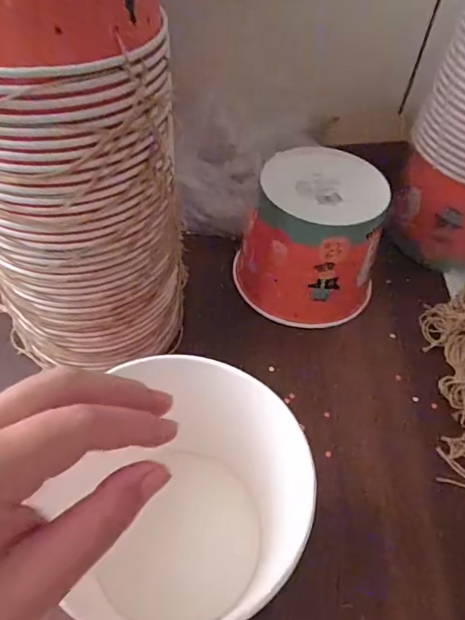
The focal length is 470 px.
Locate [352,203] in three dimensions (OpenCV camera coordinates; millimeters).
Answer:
(118, -105, 459)

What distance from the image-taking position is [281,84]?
23.00 inches

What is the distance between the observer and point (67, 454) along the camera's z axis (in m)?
0.166

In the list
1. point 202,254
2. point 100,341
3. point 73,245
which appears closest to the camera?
point 73,245

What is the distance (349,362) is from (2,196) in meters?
0.356

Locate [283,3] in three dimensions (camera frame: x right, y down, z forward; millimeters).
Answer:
(60, -363, 551)

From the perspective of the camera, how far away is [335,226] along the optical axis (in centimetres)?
43.1

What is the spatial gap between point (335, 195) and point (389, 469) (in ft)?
0.873

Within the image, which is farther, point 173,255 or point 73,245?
point 173,255

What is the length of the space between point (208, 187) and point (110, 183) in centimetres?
29.7

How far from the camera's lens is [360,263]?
475mm

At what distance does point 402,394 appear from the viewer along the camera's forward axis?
46.7 centimetres

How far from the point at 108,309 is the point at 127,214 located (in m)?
0.088

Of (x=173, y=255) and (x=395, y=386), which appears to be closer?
(x=173, y=255)

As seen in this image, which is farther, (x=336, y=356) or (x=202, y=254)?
(x=202, y=254)

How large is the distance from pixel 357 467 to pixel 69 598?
251 millimetres

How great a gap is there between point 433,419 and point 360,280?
15.4cm

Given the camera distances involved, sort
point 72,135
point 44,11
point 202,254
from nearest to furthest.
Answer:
point 44,11, point 72,135, point 202,254

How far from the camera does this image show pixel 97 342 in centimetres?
41.8

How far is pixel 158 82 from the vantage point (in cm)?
30.2

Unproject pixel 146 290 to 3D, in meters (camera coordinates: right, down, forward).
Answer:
(-0.075, -0.017, 0.403)

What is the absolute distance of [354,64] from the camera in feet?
1.937

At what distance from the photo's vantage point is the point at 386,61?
59.6 centimetres
